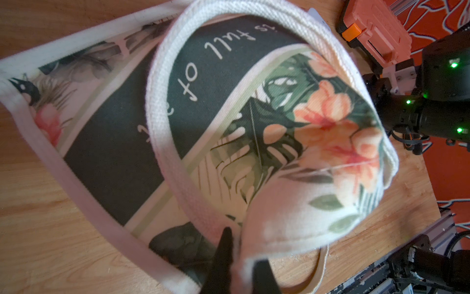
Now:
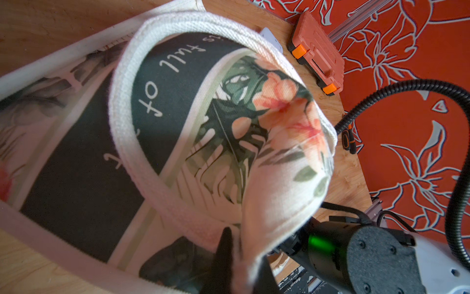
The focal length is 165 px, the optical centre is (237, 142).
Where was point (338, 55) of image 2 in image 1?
[404, 32]
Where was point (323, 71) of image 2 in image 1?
[382, 53]
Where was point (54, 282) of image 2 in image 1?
[112, 272]
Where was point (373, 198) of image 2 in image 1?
[442, 209]
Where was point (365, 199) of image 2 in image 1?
[432, 210]
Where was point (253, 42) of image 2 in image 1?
[314, 35]
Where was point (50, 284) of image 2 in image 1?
[109, 273]
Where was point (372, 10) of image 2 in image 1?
out of view
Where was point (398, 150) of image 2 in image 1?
out of view
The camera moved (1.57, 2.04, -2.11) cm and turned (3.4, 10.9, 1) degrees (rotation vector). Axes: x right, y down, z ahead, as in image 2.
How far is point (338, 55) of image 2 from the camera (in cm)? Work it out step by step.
Same point in image 1: (404, 32)
Lens distortion: small, but non-square pixels can throw off triangulation
Estimated depth ~ 67.7 cm
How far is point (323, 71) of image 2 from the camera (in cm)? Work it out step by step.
Same point in image 1: (382, 53)
Lens distortion: small, but non-square pixels can throw off triangulation
Estimated depth ~ 61.7 cm
